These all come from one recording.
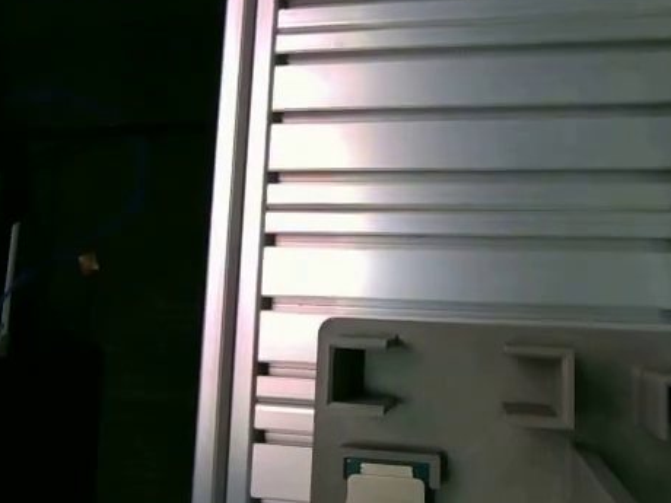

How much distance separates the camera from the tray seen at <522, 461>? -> ~32.6 centimeters
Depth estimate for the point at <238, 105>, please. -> ~35.4 centimeters
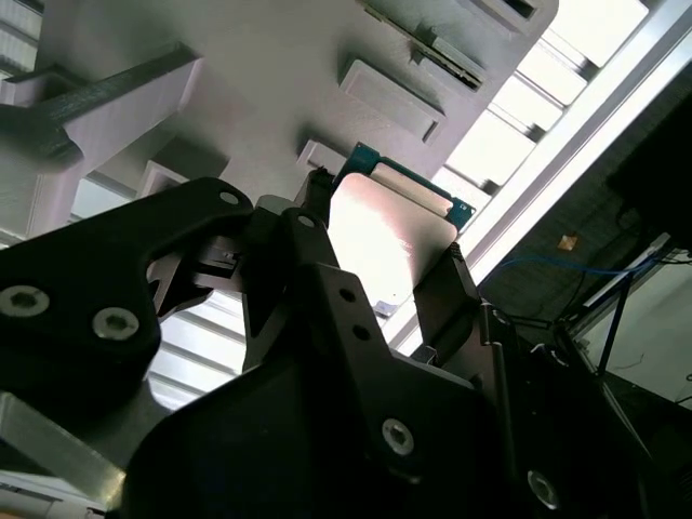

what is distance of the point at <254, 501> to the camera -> ~5.5 centimeters
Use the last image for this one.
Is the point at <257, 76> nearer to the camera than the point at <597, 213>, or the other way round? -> The point at <257, 76>
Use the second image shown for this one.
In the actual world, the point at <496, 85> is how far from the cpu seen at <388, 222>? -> ~12.4 centimeters
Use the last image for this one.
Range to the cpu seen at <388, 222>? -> ~14.8 centimeters
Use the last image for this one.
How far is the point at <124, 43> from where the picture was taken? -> ~21.4 centimeters
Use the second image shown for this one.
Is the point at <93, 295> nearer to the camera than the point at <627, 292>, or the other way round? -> The point at <93, 295>
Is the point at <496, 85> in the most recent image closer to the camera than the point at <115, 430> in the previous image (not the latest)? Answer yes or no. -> Yes
